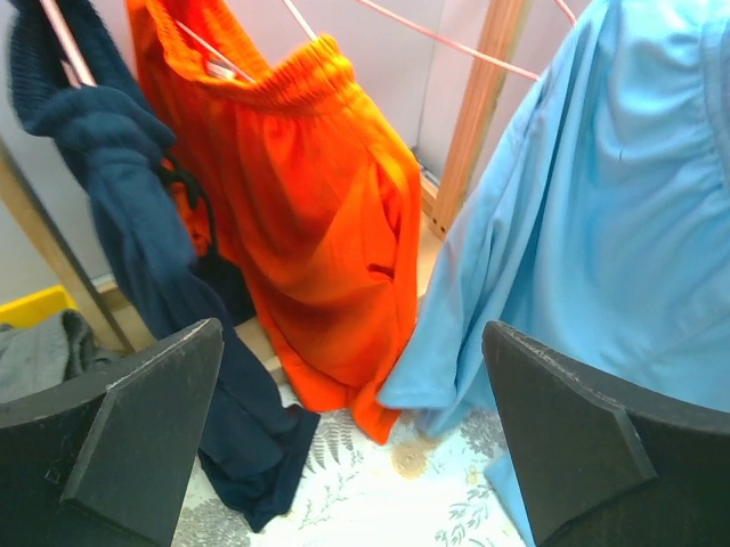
- Report the depth value at the hanging orange-red shorts located at (x=308, y=228). In centimetres, please.
= 37.6
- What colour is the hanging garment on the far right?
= Light blue
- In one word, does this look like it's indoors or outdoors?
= Indoors
- Identify the one closer to the camera: the surface at (x=414, y=386) or the surface at (x=554, y=455).
= surface at (x=554, y=455)
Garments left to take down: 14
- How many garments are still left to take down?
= 14 garments
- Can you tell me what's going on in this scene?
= Several garments are draped over thin lines strung near a wooden frame, including a dark navy one, an orange-red one and a light blue one. A bundle of grey fabric sits by something yellow at the left, and two dark gripper fingers reach in from the bottom.
